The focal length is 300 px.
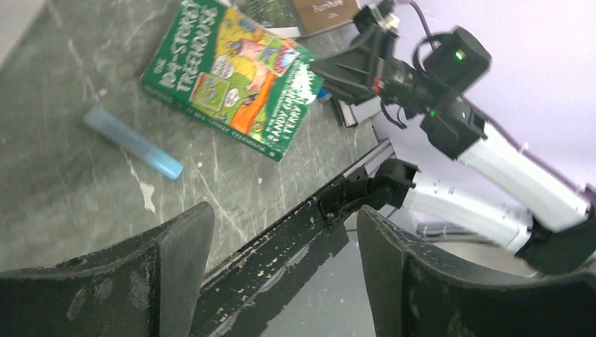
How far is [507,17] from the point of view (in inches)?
23.80

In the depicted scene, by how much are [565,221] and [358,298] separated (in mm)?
370

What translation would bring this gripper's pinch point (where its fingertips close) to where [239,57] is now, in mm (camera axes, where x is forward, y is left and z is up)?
(217, 64, 155)

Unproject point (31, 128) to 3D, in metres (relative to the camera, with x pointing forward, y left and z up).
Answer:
(0.297, 0.262, 0.042)

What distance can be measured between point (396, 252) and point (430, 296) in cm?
2.2

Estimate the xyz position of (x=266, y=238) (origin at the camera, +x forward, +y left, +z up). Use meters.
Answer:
(0.480, 0.049, -0.107)

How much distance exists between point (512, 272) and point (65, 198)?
3.094ft

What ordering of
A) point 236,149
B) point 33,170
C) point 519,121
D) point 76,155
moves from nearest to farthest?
point 33,170 < point 76,155 < point 236,149 < point 519,121

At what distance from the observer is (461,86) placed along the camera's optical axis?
40.9cm

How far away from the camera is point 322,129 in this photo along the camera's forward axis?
64.4 cm

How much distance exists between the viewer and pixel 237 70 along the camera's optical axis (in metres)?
0.366

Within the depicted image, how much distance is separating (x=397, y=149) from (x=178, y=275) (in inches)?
32.66

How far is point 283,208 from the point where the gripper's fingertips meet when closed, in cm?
37.4

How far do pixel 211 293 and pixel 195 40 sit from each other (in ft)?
1.051

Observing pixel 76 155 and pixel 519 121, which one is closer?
pixel 76 155

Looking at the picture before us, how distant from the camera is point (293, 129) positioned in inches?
14.56

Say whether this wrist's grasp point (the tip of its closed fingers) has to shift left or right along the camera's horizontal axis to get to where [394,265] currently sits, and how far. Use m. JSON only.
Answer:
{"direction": "right", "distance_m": 0.035}

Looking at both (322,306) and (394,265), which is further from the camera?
(322,306)

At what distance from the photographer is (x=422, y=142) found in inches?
31.84

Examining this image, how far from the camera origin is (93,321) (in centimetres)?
6.1

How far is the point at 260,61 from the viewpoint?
367mm

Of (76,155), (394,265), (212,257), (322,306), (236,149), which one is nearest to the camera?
(394,265)

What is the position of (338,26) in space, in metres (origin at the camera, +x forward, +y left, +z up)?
(0.642, -0.088, 0.307)

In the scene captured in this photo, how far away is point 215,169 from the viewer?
1.439 ft

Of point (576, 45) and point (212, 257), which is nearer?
point (212, 257)

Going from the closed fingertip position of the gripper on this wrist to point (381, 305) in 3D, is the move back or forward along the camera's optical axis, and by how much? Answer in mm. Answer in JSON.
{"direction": "back", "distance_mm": 47}

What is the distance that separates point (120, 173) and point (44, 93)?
0.353 feet
